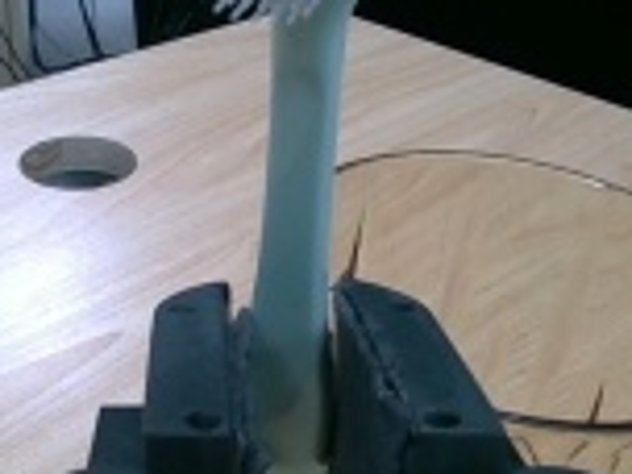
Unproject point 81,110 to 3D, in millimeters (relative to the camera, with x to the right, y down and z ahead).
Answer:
(-111, -60, 420)

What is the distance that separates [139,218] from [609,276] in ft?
0.68

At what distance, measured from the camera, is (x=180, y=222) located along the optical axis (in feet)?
1.13

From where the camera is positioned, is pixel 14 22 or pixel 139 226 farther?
pixel 14 22

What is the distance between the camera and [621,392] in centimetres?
17.8

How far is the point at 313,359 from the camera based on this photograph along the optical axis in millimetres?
99

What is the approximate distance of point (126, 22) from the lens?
6.395 feet

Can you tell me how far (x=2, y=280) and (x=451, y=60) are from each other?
303mm

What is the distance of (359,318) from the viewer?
0.321 ft

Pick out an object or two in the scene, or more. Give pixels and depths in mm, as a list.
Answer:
- pale toothbrush (297, 205): 94 mm

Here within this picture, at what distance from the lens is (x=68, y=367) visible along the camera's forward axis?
0.867 feet

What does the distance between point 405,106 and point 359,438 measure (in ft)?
1.24

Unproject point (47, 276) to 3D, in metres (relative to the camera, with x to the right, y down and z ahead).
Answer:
(-0.093, 0.013, 0.304)

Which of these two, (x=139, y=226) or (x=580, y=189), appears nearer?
(x=580, y=189)

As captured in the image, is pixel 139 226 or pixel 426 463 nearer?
pixel 426 463

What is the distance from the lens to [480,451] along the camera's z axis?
78 millimetres

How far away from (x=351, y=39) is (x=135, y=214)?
0.757ft

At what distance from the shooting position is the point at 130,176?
1.212ft
